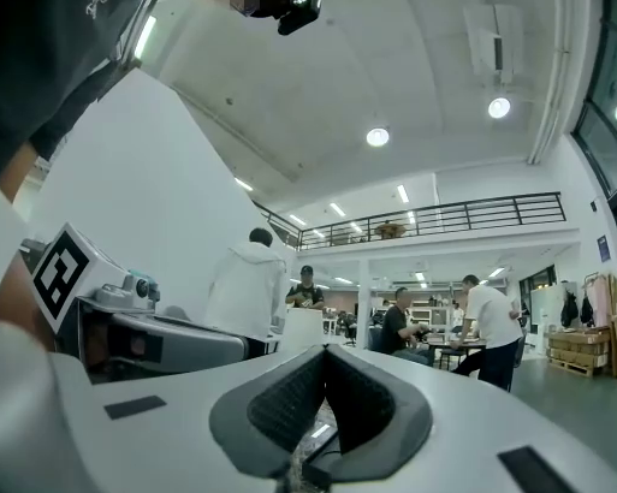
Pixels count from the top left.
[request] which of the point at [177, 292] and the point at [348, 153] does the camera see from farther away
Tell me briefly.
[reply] Farther: the point at [348, 153]
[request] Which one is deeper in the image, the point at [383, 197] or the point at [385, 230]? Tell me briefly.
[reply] I think the point at [383, 197].
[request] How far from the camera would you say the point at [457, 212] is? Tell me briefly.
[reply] 355cm.
